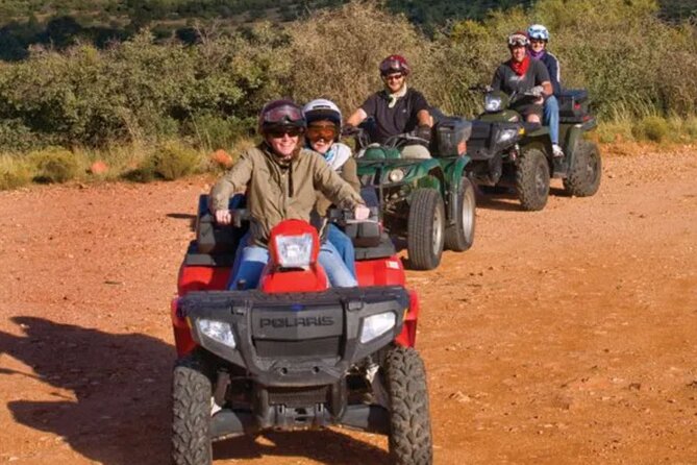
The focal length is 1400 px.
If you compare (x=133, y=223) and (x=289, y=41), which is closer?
(x=133, y=223)

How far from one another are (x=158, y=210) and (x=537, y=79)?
420cm

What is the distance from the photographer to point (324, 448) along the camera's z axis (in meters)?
6.54

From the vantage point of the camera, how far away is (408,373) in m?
5.80

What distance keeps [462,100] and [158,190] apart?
6.26 m

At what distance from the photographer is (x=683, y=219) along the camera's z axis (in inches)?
517

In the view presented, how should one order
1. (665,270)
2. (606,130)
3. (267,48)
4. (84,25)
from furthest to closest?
(84,25)
(267,48)
(606,130)
(665,270)

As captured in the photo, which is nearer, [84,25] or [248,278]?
[248,278]

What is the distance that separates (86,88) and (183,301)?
54.2 feet

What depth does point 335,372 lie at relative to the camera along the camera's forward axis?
5.64m

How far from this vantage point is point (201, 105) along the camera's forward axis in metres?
22.1

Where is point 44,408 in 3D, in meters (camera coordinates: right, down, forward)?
(-1.61, 0.93, 7.43)

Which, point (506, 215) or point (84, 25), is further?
point (84, 25)

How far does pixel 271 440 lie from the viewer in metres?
6.70

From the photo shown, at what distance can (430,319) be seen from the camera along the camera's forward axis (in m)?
9.40

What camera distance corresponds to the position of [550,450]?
6.38 metres

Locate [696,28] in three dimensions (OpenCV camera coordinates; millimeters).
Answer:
(5890, -3448, 23766)

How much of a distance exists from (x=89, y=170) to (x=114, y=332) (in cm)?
926

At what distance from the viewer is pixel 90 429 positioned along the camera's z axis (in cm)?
699

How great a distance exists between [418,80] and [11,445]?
15.2m

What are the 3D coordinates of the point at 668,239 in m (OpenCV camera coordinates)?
(2.75, 0.06, 12.08)

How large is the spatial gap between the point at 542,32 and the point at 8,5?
56.8 m

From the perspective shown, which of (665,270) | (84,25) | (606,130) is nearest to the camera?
(665,270)
